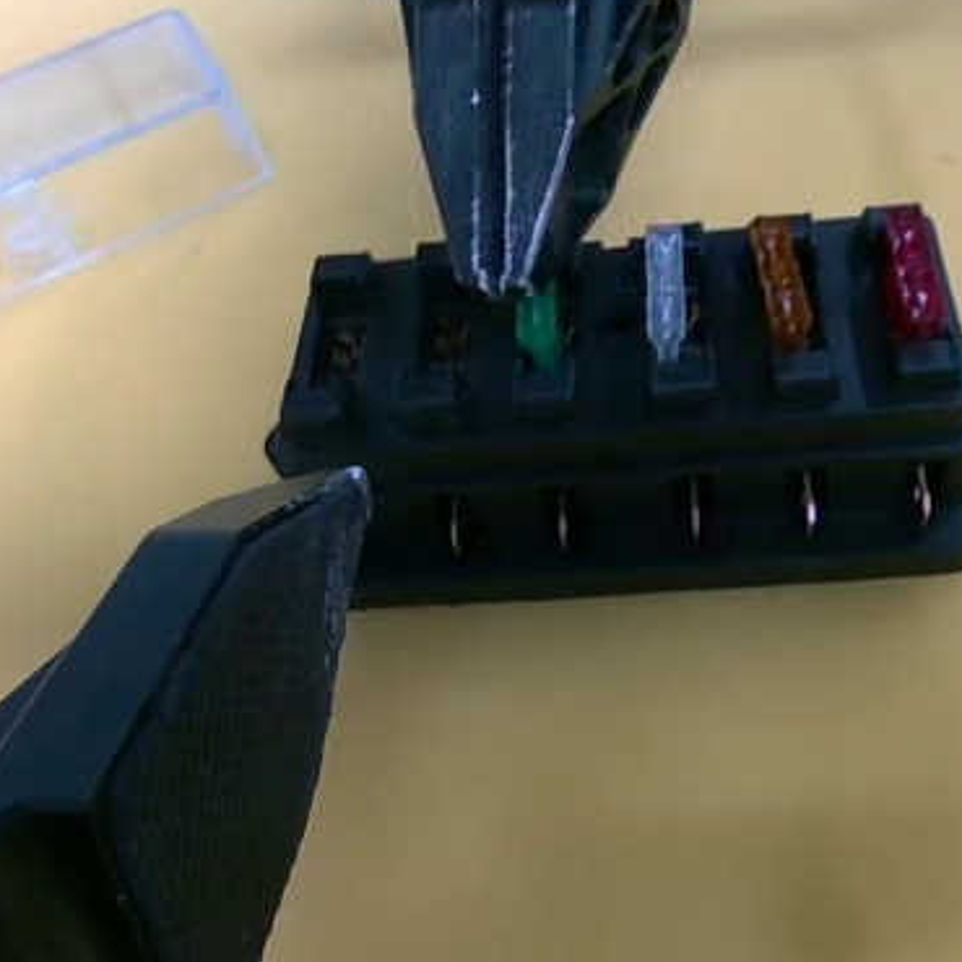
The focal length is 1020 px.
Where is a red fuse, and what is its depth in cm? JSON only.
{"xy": [768, 232], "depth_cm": 13.6}
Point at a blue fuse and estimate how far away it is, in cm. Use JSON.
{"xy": [664, 240], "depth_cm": 13.1}
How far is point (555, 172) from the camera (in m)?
0.107
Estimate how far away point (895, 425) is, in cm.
12.6
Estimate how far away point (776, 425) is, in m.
0.126
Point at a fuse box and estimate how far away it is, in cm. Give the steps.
Pixel: (757, 406)
Edge pixels: (634, 244), (657, 589)
Span in pixels = sqrt((657 - 634)^2 + (589 - 244)^2) = 346 px
Real span ≈ 4.7 cm
Distance from the camera = focal length * real span / span in pixels = 1020 * 4.7 / 346 = 13.9 cm
